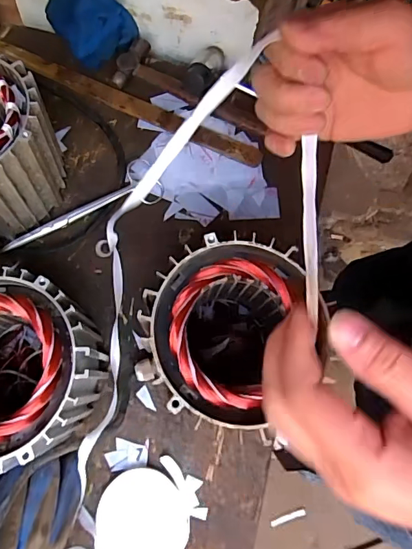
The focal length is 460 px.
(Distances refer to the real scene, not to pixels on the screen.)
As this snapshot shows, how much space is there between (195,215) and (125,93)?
17.7 cm

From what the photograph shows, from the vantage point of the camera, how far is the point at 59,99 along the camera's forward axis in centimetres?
52.6

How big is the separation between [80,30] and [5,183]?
0.251 meters

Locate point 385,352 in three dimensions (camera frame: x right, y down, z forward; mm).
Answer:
(77, 29, 217)

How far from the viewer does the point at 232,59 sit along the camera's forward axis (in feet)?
1.811

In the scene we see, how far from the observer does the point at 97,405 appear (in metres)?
0.471

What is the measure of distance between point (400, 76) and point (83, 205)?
0.357 metres

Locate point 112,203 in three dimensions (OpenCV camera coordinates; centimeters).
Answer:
(-10.8, -8.8, 50.6)

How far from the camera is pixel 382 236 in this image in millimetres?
1288

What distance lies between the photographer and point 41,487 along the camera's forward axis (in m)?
0.408

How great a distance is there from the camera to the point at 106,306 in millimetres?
495

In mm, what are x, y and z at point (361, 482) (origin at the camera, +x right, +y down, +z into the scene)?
(62, 80, 214)

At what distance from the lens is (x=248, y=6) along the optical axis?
0.473m

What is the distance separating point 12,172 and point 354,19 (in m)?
0.302

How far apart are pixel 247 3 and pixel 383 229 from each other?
0.930 metres

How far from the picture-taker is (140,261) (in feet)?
1.661

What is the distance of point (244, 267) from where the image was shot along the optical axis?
36.4cm

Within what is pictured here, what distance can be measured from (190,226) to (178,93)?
0.558 feet
